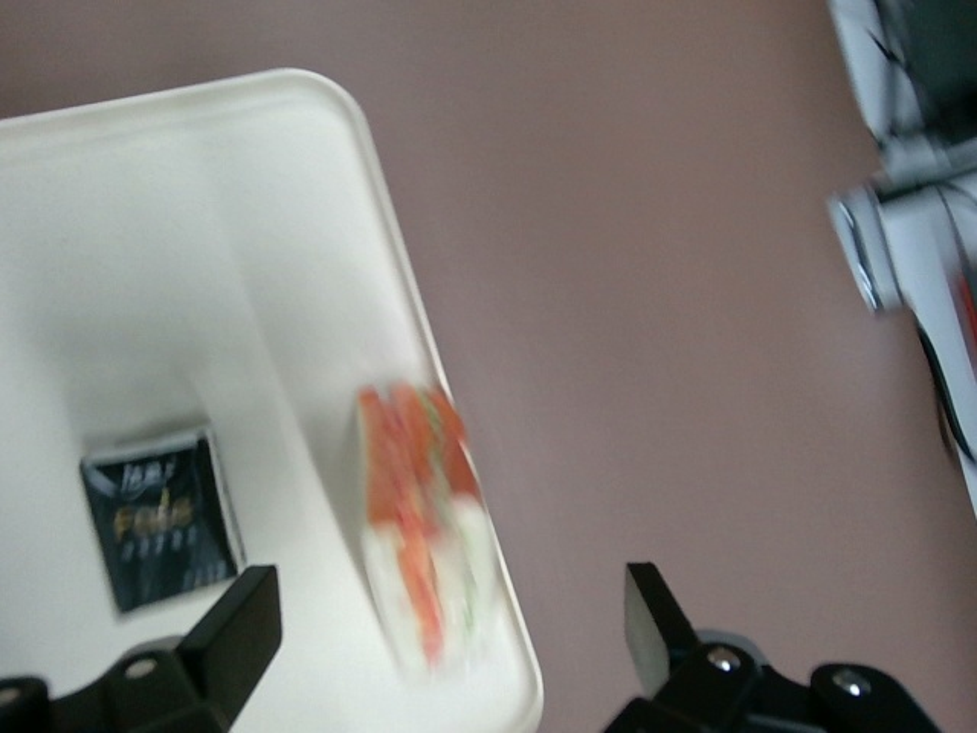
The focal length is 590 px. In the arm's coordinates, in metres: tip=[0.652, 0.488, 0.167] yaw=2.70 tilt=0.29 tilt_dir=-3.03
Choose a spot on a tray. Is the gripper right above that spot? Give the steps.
Tray: at (183, 260)
Going straight down, the gripper lands at: (411, 486)
Gap right in the picture ≈ -0.110 m
Gap up in the picture ≈ 0.114 m
Picture right, in the arm's axes = (cos(yaw), sin(yaw)) = (cos(2.70), sin(2.70)) = (-0.904, 0.427)
Picture up, in the arm's axes = (-sin(yaw), cos(yaw)) = (-0.427, -0.904)
Move = gap right · picture right + gap up · picture up = -0.110 · (-0.904, 0.427) + 0.114 · (-0.427, -0.904) = (0.051, -0.150) m
New position = tip + move = (0.652, 0.488) + (0.051, -0.150) = (0.703, 0.338) m
Length of the move = √(0.051² + (-0.150)²) = 0.158 m
Lined up (within 0.02 m)? 0.158 ≥ 0.02, so no
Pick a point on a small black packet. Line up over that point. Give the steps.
Small black packet: at (159, 516)
Going straight down, the gripper lands at: (411, 486)
Gap right in the picture ≈ -0.114 m
Gap up in the picture ≈ -0.010 m
Picture right, in the arm's axes = (cos(yaw), sin(yaw)) = (cos(2.70), sin(2.70)) = (-0.904, 0.427)
Picture up, in the arm's axes = (-sin(yaw), cos(yaw)) = (-0.427, -0.904)
Move = gap right · picture right + gap up · picture up = -0.114 · (-0.904, 0.427) + (-0.010) · (-0.427, -0.904) = (0.107, -0.040) m
New position = tip + move = (0.652, 0.488) + (0.107, -0.040) = (0.759, 0.448) m
Length of the move = √(0.107² + (-0.040)²) = 0.114 m
Already lined up (within 0.02 m)? 0.114 ≥ 0.02, so no
